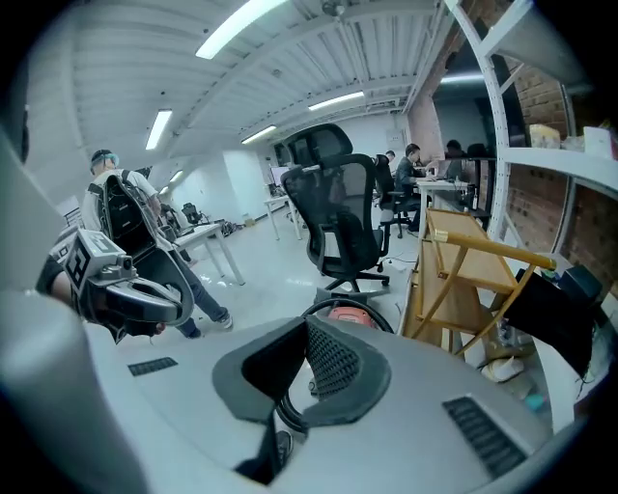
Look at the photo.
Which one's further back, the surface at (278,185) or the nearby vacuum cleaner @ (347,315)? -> The surface at (278,185).
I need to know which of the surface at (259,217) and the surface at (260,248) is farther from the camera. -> The surface at (259,217).
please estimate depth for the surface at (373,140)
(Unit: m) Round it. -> About 3.7 meters.
